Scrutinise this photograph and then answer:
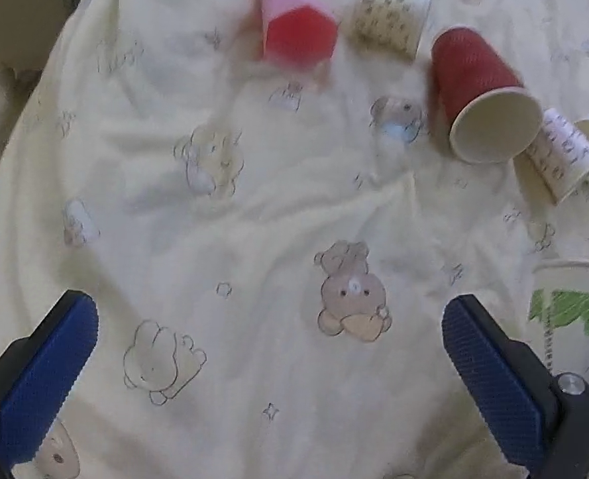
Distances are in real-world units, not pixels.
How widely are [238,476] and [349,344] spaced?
0.104 meters

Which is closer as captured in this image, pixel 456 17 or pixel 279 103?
pixel 279 103

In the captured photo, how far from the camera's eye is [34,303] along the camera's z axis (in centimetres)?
19.8

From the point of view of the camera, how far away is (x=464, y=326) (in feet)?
0.326

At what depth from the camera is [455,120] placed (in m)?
0.296

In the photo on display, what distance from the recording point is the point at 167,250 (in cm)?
24.4

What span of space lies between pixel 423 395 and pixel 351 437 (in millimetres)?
56

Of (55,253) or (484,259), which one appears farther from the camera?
(484,259)

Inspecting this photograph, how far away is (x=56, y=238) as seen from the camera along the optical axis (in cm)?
20.8

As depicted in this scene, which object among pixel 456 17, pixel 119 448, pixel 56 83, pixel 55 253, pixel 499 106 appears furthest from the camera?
pixel 456 17

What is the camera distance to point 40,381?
0.246 feet

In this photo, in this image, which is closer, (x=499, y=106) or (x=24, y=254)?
(x=24, y=254)

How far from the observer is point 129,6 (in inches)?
10.70

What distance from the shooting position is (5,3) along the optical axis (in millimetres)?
547

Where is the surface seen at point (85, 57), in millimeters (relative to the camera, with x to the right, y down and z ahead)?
(-152, -128, 247)

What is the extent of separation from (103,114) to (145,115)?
0.030 metres

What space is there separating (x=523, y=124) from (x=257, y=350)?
276 millimetres

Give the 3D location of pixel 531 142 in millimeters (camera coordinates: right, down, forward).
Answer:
(223, -82, 328)

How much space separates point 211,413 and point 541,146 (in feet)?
1.116

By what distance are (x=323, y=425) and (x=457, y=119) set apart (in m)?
0.240

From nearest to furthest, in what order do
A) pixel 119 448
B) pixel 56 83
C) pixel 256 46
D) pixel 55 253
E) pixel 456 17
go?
pixel 119 448, pixel 55 253, pixel 56 83, pixel 256 46, pixel 456 17

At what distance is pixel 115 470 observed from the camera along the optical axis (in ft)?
0.545

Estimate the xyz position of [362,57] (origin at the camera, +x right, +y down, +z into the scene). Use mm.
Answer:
(66, -169, 355)
